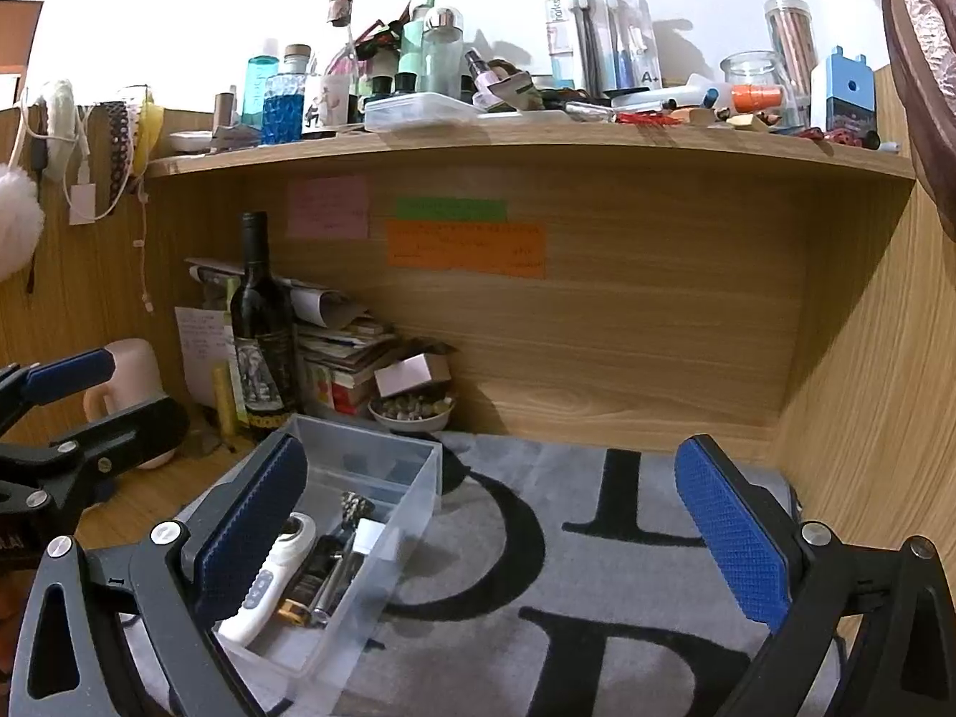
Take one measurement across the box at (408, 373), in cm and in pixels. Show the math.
Real span ≈ 9.2 cm
Edge pixels: (376, 383), (447, 363)
Span in the image = √((447 - 376)² + (383 - 363)²) = 74 px
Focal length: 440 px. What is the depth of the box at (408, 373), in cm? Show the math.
Distance from the camera = focal length · real span / span in the image = 440 · 9.2 / 74 = 54.7 cm
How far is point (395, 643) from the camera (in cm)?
25.1
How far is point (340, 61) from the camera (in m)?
0.35
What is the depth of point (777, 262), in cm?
42.6
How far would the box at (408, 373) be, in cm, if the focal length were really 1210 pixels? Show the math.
Distance from the camera = focal length · real span / span in the image = 1210 · 9.2 / 74 = 150.4 cm
